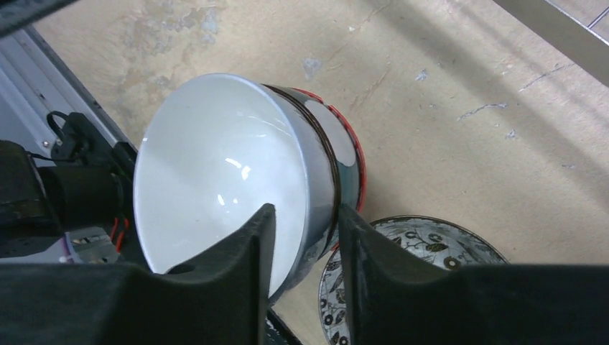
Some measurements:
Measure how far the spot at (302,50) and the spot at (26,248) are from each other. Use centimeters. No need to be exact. 27 cm
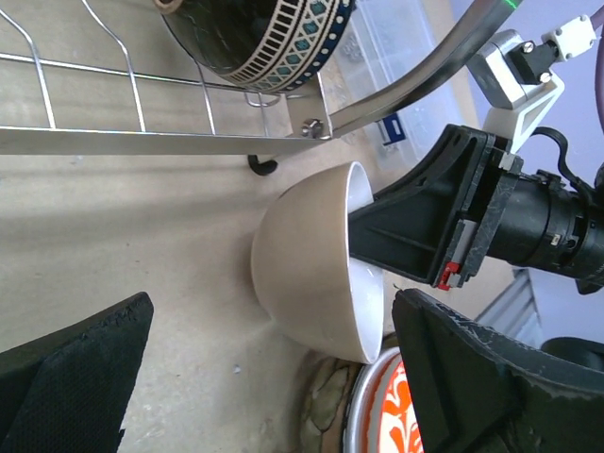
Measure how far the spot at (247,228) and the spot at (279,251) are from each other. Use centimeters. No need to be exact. 7 cm
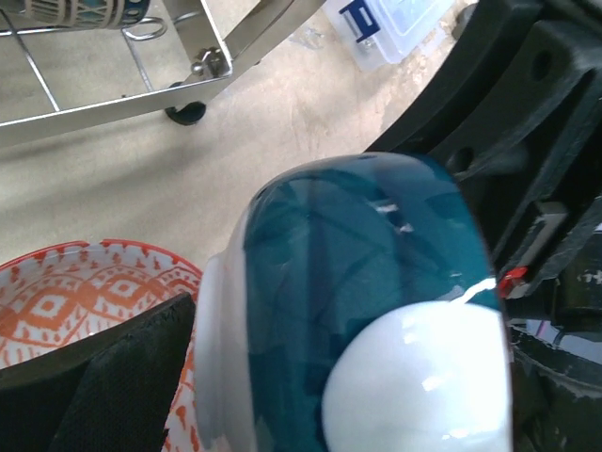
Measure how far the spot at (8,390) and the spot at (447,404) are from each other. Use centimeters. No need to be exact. 7 cm
